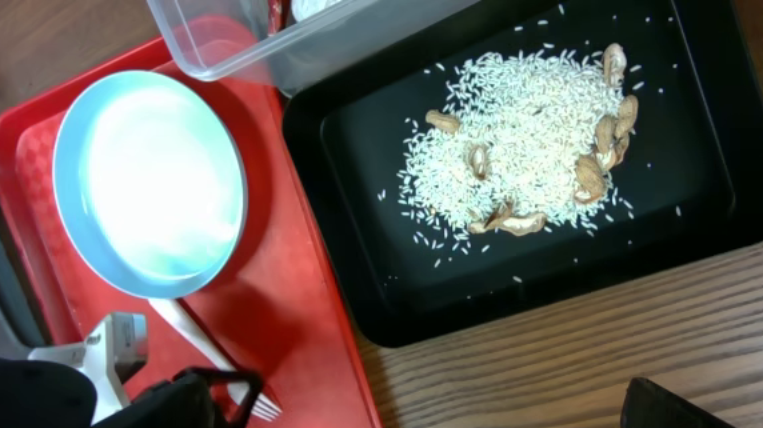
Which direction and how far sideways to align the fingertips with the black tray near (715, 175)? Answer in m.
right by 0.187
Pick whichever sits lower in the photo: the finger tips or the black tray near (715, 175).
the finger tips
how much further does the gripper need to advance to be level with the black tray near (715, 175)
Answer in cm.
19.2
